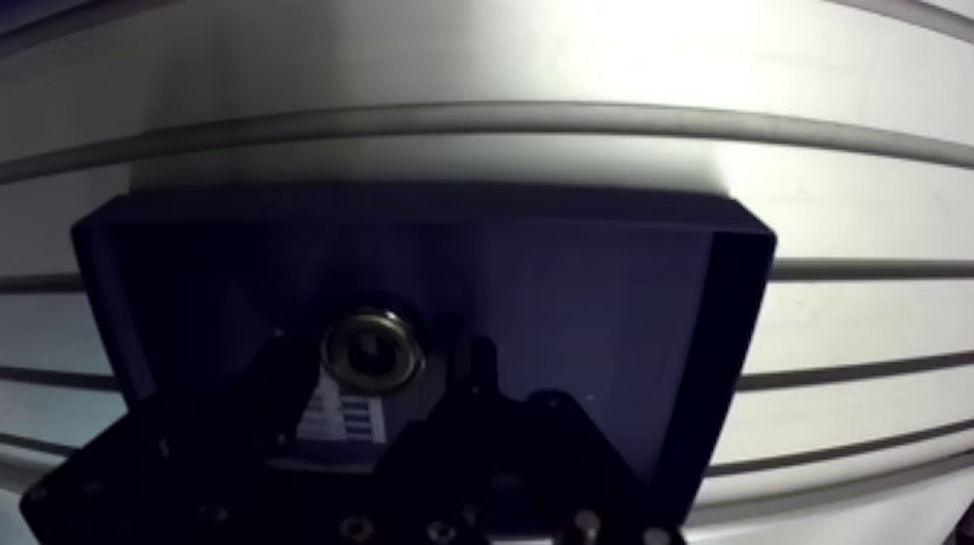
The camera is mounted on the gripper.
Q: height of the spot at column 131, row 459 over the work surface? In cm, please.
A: 9.0 cm
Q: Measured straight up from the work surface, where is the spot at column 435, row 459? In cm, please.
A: 8.5 cm
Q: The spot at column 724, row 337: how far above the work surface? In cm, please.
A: 2.1 cm
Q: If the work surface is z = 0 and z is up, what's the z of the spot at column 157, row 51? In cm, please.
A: 0.0 cm
